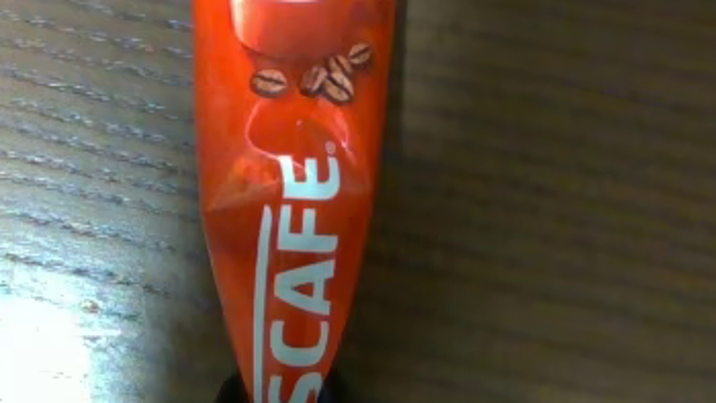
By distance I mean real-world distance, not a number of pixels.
Operator: distance from the spot at (510, 289) to the spot at (244, 107)? Reply in plain English.
Robot: Straight-line distance, the spot at (510, 289) to the spot at (244, 107): 5 cm.
Operator: distance from the spot at (434, 119) to the spot at (702, 279)? Reply in plain English.
Robot: Straight-line distance, the spot at (434, 119) to the spot at (702, 279): 5 cm.
Operator: distance from the spot at (166, 46) to the spot at (131, 260)? Reply in plain English.
Robot: Straight-line distance, the spot at (166, 46) to the spot at (131, 260): 3 cm.
Operator: How far back from the lens is the spot at (131, 260)? Reply in plain English.
Robot: From the viewpoint of this photo, the spot at (131, 260) is 9 cm away.
Operator: Depth to the spot at (510, 289), please. Reply in plain English.
Robot: The camera sees the spot at (510, 289) at a depth of 10 cm.
Operator: Could you check if the spot at (434, 119) is closer to the camera than 12 cm? Write 1 for yes and 0 for no.
Robot: 1
Operator: Where along the depth axis is the spot at (702, 279), counting from the camera? Reply in plain English.
Robot: The distance between the camera and the spot at (702, 279) comes out to 10 cm.
Operator: How far does the spot at (166, 46) lie from the point of view of this shot? Reply in plain English.
Robot: The camera sees the spot at (166, 46) at a depth of 9 cm.
